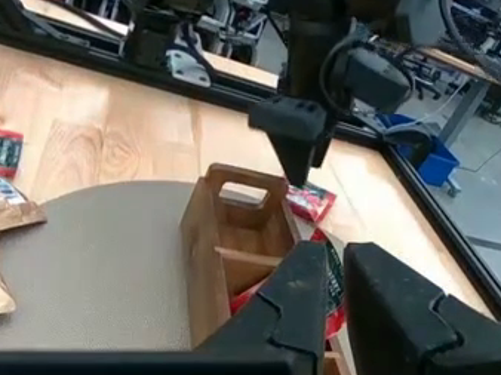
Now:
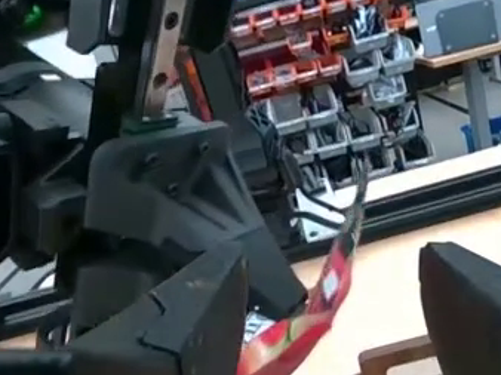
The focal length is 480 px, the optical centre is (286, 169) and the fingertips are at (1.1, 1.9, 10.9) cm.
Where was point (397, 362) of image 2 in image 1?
[235, 180]
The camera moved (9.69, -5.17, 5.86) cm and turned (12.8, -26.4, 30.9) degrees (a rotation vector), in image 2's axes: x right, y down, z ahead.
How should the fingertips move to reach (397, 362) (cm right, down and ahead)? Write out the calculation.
In image 1: (235, 180)
Lens distortion: small
Without the rotation = (235, 180) rotated by (-12.8, 26.4, -30.9) degrees = (501, 254)
Disparity in y = 254 - 362 = -108 px
Pixels from centre = 254 - 169 = 85 px
Depth = (focal length * move down - pixels from centre * move ahead) / disparity = (480 * (-5.17) - 85 * 5.86) / (-108) = (-2481.6 - 498.1) / (-108) = -2979.7 / (-108) = 27.6 cm
Right of the camera = (x - centre x) * depth / focal length = (397 - 286) * 27.6 / 480 = 6.4 cm
Down from the camera = (y - centre y) * depth / focal length = (362 - 169) * 27.6 / 480 = 11.1 cm
Offset = (right, down, depth) - fingertips = (6.4, 11.1, 27.6) - (1.1, 1.9, 10.9) = (5.3, 9.2, 16.7) cm
Between the fingers? no
